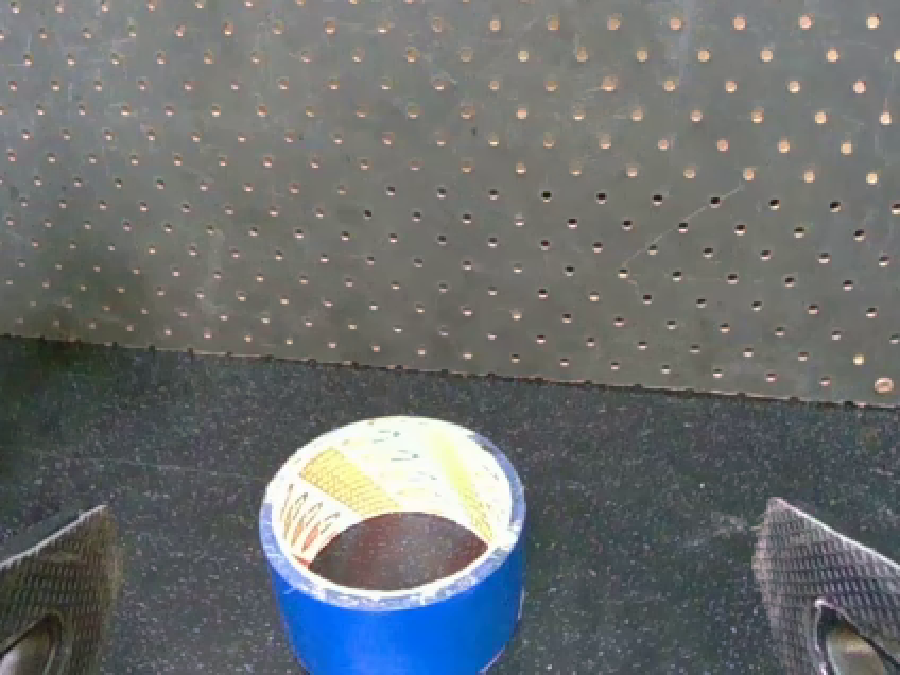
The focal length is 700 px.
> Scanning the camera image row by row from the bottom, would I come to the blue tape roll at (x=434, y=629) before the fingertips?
yes
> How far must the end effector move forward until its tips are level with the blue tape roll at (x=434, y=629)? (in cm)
about 7.1 cm
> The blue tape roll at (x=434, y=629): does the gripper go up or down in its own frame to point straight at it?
down
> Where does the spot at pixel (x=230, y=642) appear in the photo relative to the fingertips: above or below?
below
